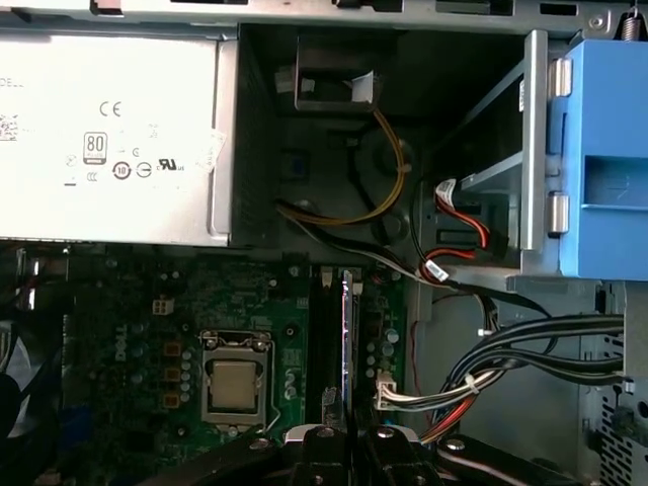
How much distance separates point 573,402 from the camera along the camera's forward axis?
0.306m

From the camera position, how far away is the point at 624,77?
5.27 inches

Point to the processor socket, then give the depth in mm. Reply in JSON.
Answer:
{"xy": [235, 385], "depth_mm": 279}

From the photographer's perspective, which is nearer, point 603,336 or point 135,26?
point 135,26

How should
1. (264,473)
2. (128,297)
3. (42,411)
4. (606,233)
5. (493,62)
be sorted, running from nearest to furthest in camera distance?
(264,473)
(606,233)
(493,62)
(42,411)
(128,297)

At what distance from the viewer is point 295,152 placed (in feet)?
0.980

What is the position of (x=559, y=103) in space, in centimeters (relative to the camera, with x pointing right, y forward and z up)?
(8.4, 14.1, 5.1)

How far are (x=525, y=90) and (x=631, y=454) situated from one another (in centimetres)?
26.3

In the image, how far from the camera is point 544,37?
0.451 ft

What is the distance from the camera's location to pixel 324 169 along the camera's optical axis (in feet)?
0.980

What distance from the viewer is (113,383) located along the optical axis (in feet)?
0.937

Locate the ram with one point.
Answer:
(347, 333)

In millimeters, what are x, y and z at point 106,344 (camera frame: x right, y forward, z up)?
(-155, 286, -69)

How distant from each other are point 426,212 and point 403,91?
9.5 cm

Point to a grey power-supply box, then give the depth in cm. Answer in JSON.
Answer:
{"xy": [111, 132], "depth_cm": 14.6}

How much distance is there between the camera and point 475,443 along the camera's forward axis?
0.354ft

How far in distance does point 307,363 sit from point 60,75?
0.709 ft

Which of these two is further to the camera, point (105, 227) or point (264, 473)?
point (105, 227)

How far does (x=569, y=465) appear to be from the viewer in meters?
0.307

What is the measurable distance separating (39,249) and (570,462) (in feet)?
1.350
